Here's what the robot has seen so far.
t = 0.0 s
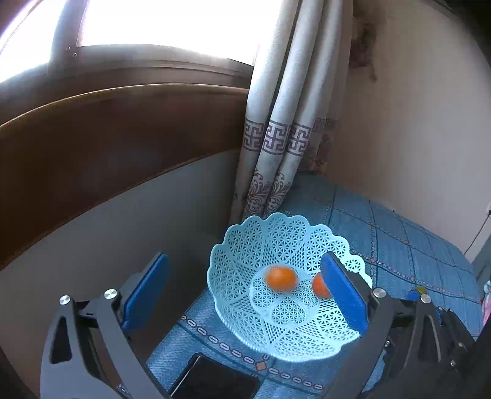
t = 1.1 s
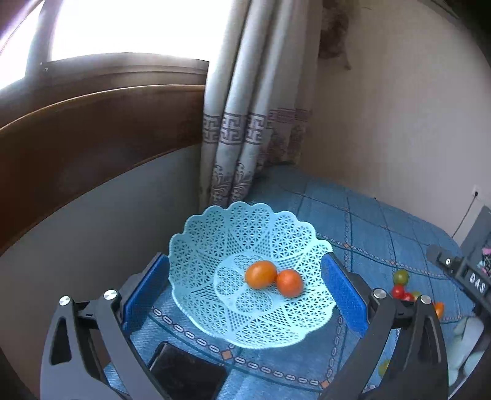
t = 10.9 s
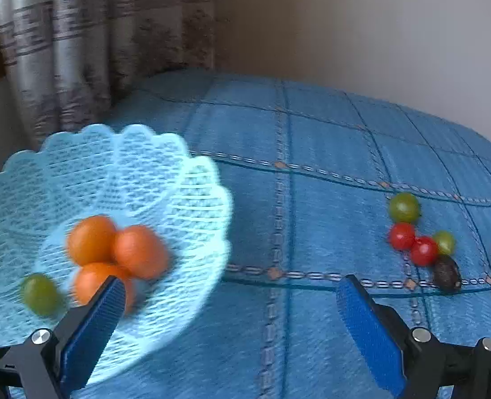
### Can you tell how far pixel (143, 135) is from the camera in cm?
22.4 centimetres.

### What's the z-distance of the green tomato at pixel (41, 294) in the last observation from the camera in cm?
13.6 centimetres.

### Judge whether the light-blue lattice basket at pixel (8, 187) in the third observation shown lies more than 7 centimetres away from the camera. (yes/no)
Yes.

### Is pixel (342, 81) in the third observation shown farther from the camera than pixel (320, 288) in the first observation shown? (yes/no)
Yes.

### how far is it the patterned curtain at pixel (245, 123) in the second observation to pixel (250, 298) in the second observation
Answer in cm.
25.1 centimetres.

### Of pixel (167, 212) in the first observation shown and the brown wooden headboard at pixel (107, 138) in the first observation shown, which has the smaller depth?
The brown wooden headboard at pixel (107, 138) in the first observation shown.

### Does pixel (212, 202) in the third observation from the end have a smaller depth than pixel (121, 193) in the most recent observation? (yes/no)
No.

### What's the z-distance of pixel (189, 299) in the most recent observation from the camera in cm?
13.8 centimetres.

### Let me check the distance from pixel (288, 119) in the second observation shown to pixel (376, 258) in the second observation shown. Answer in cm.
48.2 centimetres.

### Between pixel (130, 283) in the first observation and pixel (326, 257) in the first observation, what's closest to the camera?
Pixel (130, 283) in the first observation.

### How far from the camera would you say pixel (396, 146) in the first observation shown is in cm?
81.7 centimetres.

